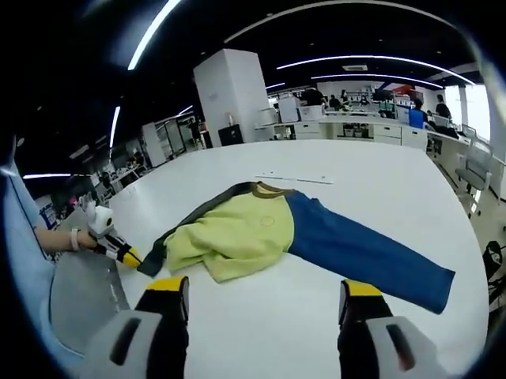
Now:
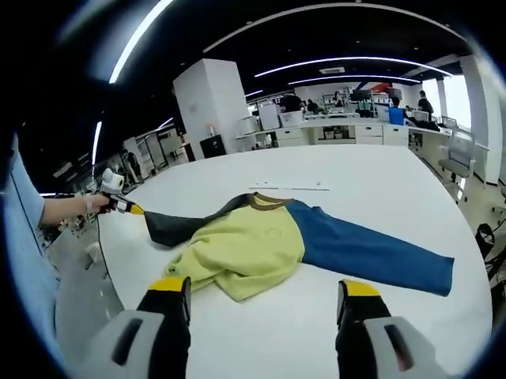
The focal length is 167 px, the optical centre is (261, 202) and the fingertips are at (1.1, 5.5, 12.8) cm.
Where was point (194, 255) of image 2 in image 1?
[186, 234]
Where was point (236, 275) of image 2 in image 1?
[221, 256]
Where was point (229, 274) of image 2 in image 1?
[215, 256]
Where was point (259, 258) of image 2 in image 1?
[248, 244]
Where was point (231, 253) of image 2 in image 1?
[223, 236]
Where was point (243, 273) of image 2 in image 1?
[228, 255]
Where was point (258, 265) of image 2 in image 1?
[246, 250]
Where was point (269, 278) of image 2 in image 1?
[252, 263]
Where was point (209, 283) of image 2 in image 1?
[197, 262]
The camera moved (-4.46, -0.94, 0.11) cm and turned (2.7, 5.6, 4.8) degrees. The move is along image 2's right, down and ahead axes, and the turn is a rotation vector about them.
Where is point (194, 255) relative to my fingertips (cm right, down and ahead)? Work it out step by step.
Same point in image 1: (186, 234)
Lens distortion: small
Corrected for the turn = (186, 234) rotated by (-2.7, -5.6, -4.8) degrees = (168, 251)
Shift in x = 168 - 194 = -26 px
Pixels from centre = 168 - 261 = -93 px
Depth = (focal length * move right - pixels from centre * move ahead) / shift = (167 * (-4.46) - (-93) * 0.11) / (-26) = (-744.82 - (-10.23)) / (-26) = -734.59 / (-26) = 28.3 cm
Right of the camera: about -12.6 cm
Down from the camera: about 9.9 cm
Offset = (right, down, depth) - fingertips = (-12.6, 9.9, 28.3) - (1.1, 5.5, 12.8) = (-13.7, 4.4, 15.5) cm
If I closed now, would that point be between the fingertips? no
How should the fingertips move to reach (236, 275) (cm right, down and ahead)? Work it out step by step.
Same point in image 1: (221, 256)
Lens distortion: small
Corrected for the turn = (221, 256) rotated by (-2.7, -5.6, -4.8) degrees = (208, 271)
Shift in x = 208 - 236 = -28 px
Pixels from centre = 208 - 261 = -53 px
Depth = (focal length * move right - pixels from centre * move ahead) / shift = (167 * (-4.46) - (-53) * 0.11) / (-28) = (-744.82 - (-5.83)) / (-28) = -738.99 / (-28) = 26.4 cm
Right of the camera: about -4.4 cm
Down from the camera: about 12.4 cm
Offset = (right, down, depth) - fingertips = (-4.4, 12.4, 26.4) - (1.1, 5.5, 12.8) = (-5.5, 6.9, 13.6) cm
If I closed now, would that point be between the fingertips? no
